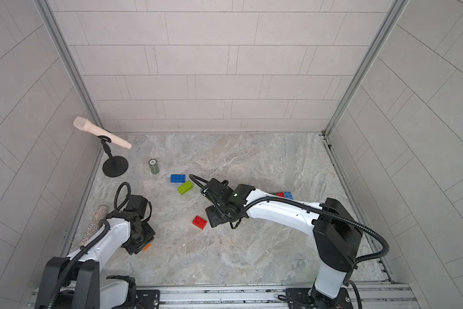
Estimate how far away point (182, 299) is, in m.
0.750
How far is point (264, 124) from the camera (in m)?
1.218
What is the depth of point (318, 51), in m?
0.924
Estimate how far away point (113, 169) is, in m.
1.045
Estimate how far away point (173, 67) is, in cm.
97.0
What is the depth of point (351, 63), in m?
0.963
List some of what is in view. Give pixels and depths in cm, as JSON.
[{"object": "black microphone stand", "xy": [115, 166], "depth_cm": 105.7}, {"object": "green battery cell", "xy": [153, 163], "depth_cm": 101.1}, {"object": "beige microphone", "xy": [83, 123], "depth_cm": 84.3}]
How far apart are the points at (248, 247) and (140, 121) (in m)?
0.782
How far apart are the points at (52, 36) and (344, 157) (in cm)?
129.9
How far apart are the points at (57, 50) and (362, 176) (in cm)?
130.7
